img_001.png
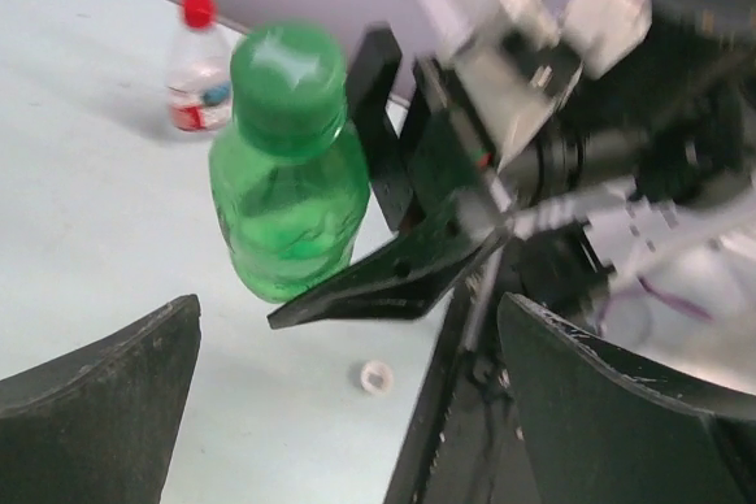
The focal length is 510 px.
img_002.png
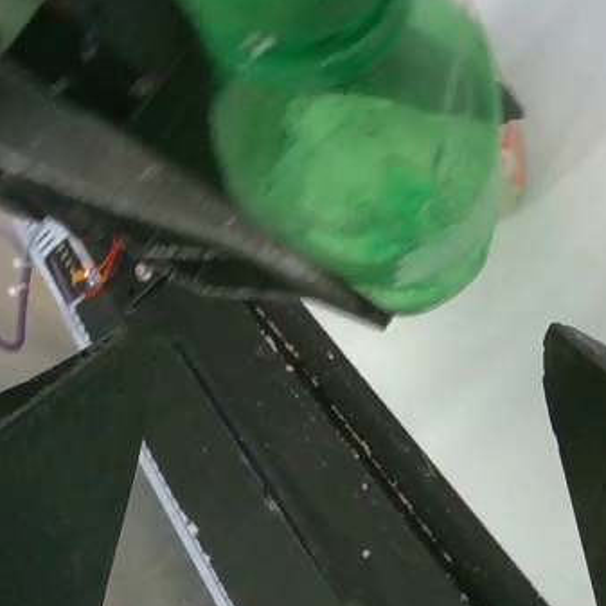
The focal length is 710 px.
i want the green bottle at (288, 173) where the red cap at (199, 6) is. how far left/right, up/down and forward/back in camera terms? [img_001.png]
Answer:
left 12 centimetres; up 20 centimetres; forward 31 centimetres
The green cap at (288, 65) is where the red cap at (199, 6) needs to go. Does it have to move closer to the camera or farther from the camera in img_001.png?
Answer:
closer
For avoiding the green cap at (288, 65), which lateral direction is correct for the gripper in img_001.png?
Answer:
right
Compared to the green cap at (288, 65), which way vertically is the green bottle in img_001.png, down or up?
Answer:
down
